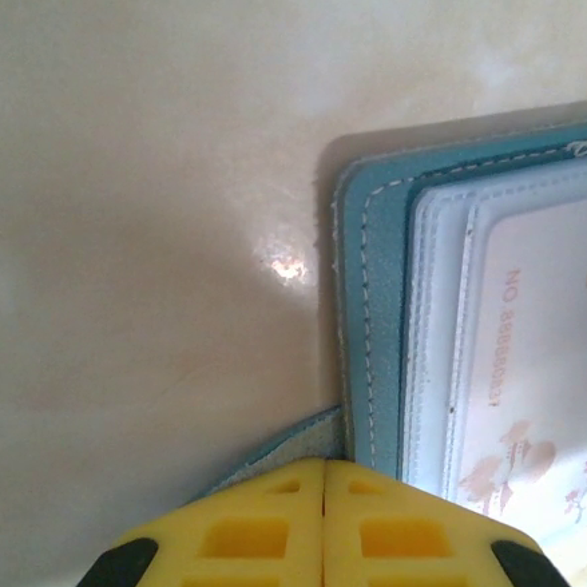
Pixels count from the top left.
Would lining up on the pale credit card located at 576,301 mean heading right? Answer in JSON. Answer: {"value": true}
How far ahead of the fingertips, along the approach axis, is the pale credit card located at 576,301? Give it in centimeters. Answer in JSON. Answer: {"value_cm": 1.3}
